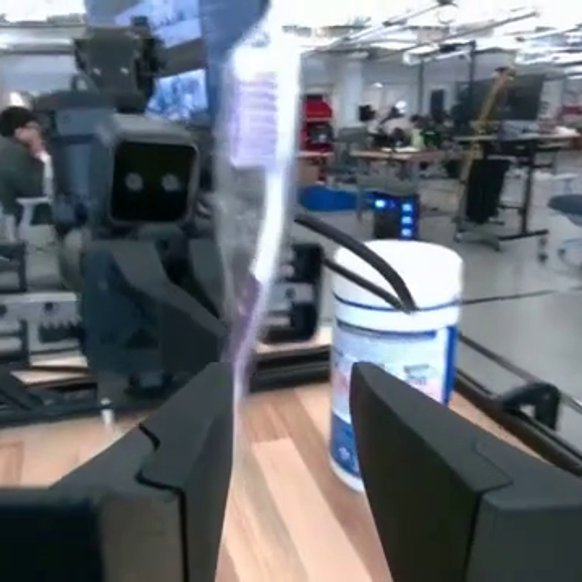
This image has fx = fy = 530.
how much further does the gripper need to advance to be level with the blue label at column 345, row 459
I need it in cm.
29.9 centimetres.
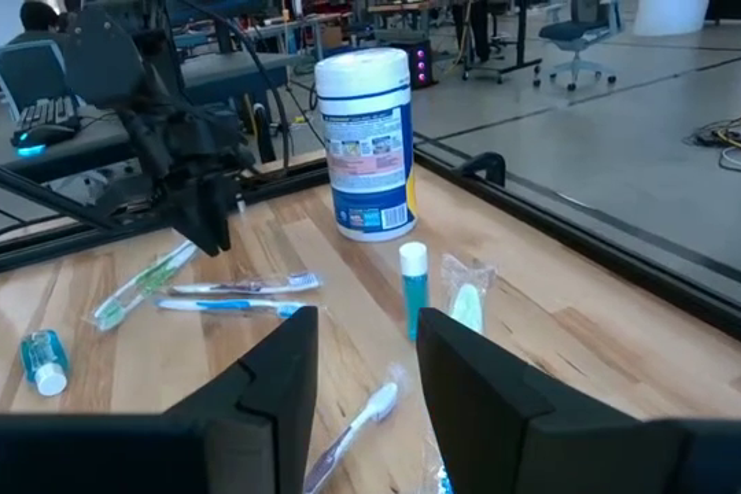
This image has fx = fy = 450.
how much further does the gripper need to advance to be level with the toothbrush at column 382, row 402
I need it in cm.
17.8 centimetres.
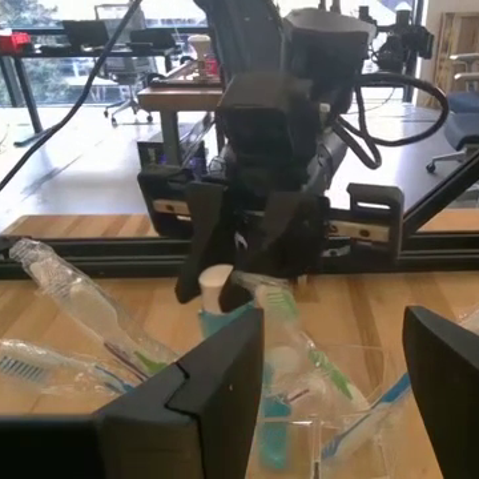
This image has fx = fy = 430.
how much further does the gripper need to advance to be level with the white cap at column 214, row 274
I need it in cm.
12.0 centimetres.
